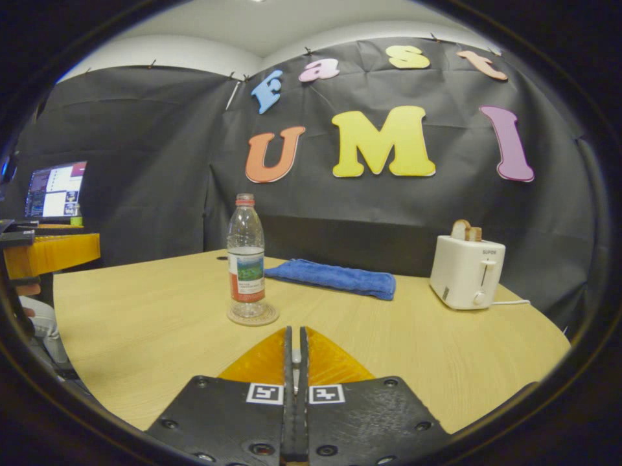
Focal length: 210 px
From the camera's point of view, how much farther is the folded blue towel at (330,279) than the white toaster at (467,271)? Answer in a sentence.
=> The distance from the camera to the folded blue towel at (330,279) minus the distance to the white toaster at (467,271) comes out to 6.5 inches.
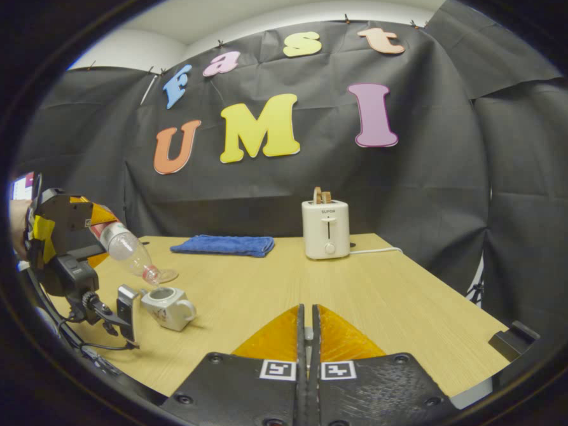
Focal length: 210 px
From the camera's point of view, how much farther is the toaster at (325,229) than pixel (284,355)? Answer in a sentence.
=> The distance from the camera to the toaster at (325,229) minus the distance to pixel (284,355) comes out to 18.9 inches.
